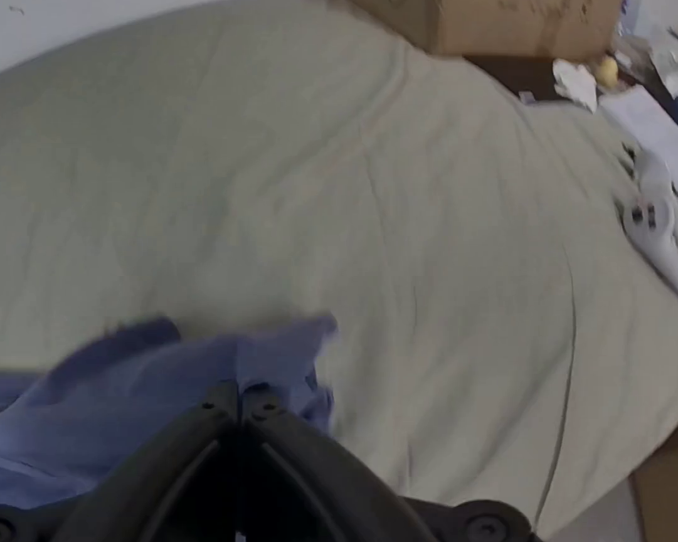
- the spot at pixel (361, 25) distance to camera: 60.1 centimeters
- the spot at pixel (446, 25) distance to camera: 48.8 centimeters
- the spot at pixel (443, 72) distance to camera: 48.6 centimeters
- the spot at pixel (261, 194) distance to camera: 31.5 centimeters
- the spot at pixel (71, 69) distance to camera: 52.0 centimeters
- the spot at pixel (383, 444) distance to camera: 20.8 centimeters
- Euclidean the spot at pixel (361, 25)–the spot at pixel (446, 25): 19.4 centimeters
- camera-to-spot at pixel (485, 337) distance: 25.3 centimeters
